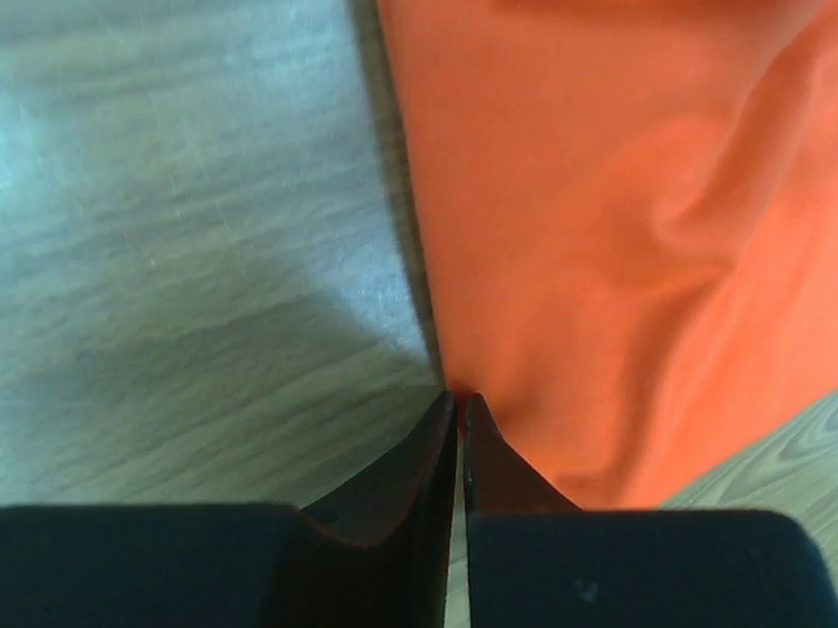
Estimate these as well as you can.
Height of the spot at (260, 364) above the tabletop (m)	0.000
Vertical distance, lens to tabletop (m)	0.127
